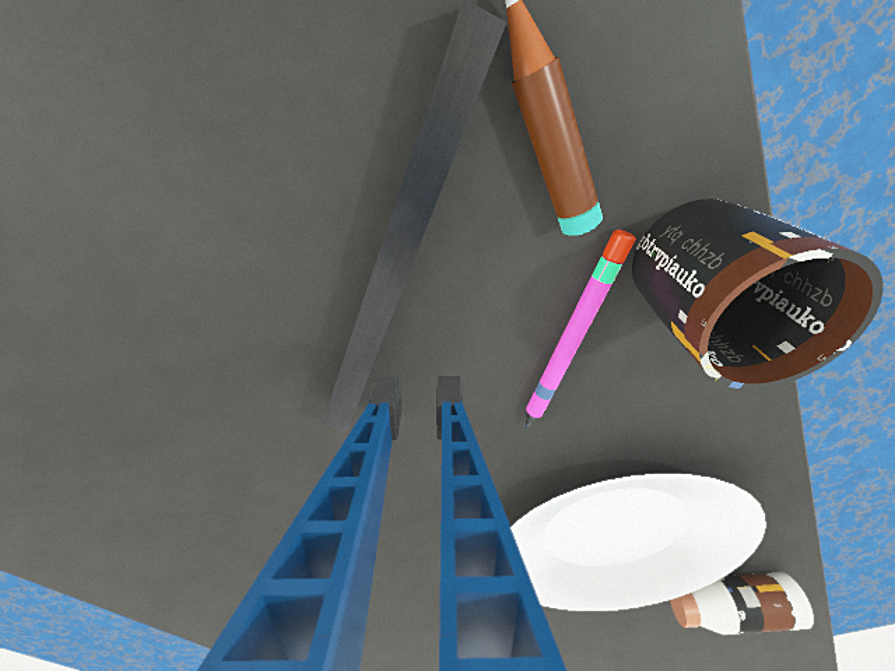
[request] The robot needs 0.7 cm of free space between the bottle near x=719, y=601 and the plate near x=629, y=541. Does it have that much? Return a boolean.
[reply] true
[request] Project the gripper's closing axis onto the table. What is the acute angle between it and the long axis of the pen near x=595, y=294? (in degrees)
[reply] 76
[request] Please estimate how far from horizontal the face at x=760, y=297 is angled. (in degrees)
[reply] 88
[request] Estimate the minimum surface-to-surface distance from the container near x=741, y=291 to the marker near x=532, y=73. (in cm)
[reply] 2.8
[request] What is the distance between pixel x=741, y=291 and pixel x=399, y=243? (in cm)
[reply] 12.5
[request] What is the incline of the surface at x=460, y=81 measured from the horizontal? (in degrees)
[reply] 0
